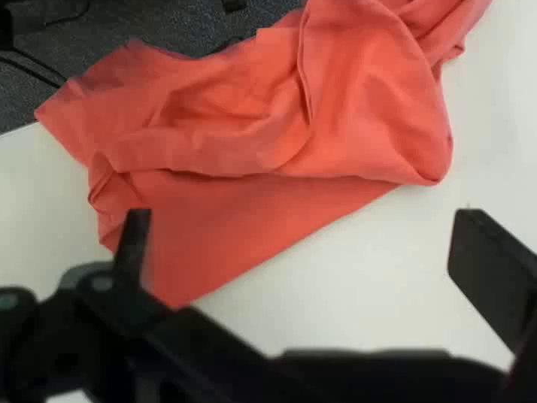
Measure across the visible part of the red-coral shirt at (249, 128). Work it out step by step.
Physical span: about 38.7 cm
Opposite edges: (92, 205), (481, 16)
Apparent span = sqrt((481 - 92)^2 + (205 - 16)^2) = 432 px
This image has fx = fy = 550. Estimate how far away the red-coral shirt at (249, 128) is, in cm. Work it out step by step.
Depth = focal length * physical span / apparent span = 550 * 38.7 / 432 = 49.3 cm
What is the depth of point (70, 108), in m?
0.526
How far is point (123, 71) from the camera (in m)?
0.526
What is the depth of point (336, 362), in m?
0.096
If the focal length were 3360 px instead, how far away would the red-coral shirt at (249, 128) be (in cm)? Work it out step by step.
Depth = focal length * physical span / apparent span = 3360 * 38.7 / 432 = 301.0 cm
